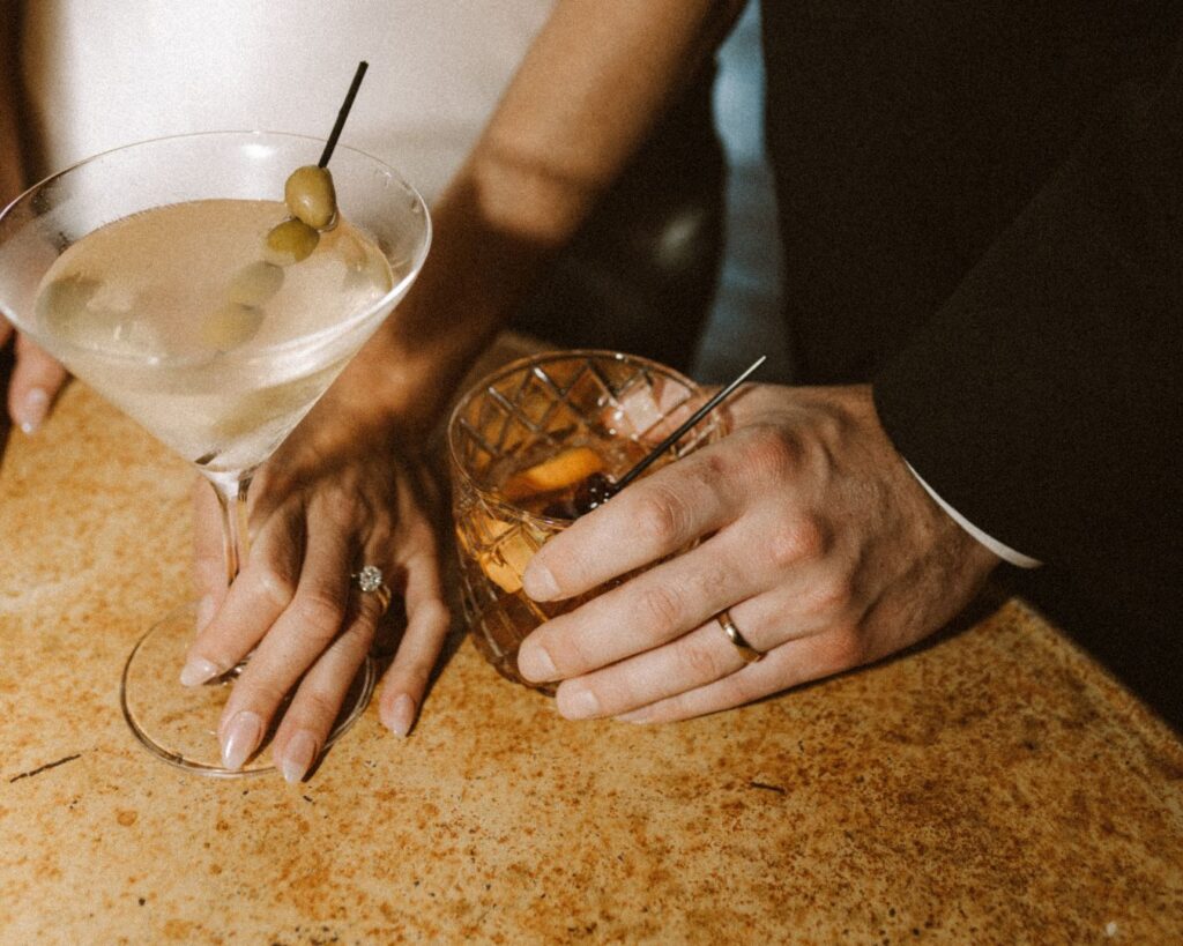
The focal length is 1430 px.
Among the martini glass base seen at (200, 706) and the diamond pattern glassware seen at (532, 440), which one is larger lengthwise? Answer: The diamond pattern glassware is bigger in reality.
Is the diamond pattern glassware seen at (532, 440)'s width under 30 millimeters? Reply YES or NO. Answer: NO
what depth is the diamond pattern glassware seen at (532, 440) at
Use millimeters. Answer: It's about 475 millimeters away.
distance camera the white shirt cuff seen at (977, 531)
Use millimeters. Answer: About 455 millimeters from the camera.
